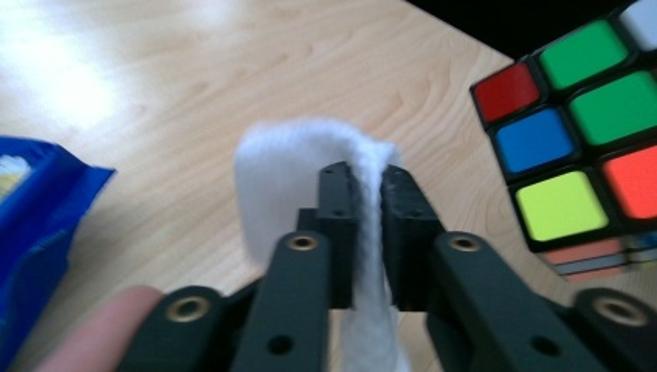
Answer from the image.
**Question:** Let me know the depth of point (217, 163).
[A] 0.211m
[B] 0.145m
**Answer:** [A] 0.211m

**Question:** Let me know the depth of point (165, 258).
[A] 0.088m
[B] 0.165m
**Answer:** [B] 0.165m

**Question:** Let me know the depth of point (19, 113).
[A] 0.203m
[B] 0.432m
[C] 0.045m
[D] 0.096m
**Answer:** [A] 0.203m

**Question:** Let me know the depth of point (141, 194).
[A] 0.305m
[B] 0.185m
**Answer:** [B] 0.185m

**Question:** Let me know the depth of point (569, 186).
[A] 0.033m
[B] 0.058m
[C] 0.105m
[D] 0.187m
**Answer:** [C] 0.105m

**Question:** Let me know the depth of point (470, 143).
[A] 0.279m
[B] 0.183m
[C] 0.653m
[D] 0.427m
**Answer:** [A] 0.279m

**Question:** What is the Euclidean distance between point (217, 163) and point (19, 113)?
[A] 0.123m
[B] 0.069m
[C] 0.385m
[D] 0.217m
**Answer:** [A] 0.123m

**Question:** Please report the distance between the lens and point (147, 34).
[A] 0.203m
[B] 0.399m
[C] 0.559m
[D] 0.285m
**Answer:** [D] 0.285m

